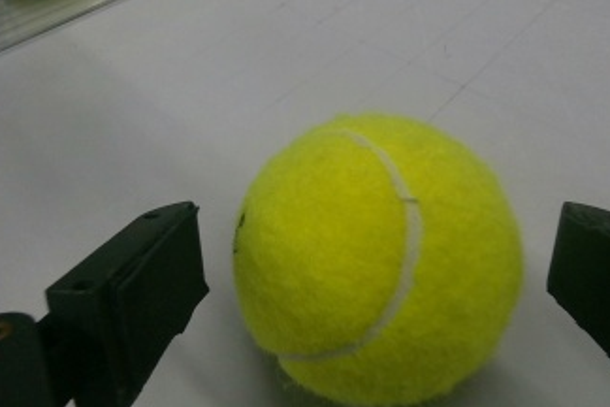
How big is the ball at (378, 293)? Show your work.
Actual size ≈ 6.2 cm
Endpoints: (378, 113), (378, 404)
Size in the image = 404 - 113 = 291 px
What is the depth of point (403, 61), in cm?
20.5
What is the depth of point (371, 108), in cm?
18.5
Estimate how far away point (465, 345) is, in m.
0.080
